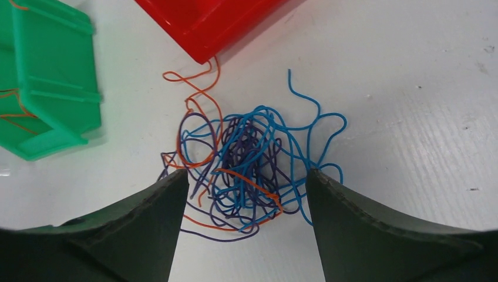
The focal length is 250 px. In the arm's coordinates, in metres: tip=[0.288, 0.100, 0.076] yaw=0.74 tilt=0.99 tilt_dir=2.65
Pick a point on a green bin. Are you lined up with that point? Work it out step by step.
Green bin: at (47, 61)
Going straight down, the gripper lands at: (284, 167)
Offset right in the picture ≈ -0.236 m
Offset up in the picture ≈ 0.105 m
Picture right, in the arm's axes = (cos(yaw), sin(yaw)) = (cos(0.74), sin(0.74)) = (0.738, 0.674)
Picture up, in the arm's axes = (-sin(yaw), cos(yaw)) = (-0.674, 0.738)
Move = offset right × picture right + offset up × picture up = -0.236 × (0.738, 0.674) + 0.105 × (-0.674, 0.738) = (-0.245, -0.082) m
Goal = tip + move = (0.288, 0.100) + (-0.245, -0.082) = (0.043, 0.018) m
Distance to move = √((-0.245)² + (-0.082)²) = 0.258 m
Lined up (within 0.02 m)? 0.258 ≥ 0.02, so no
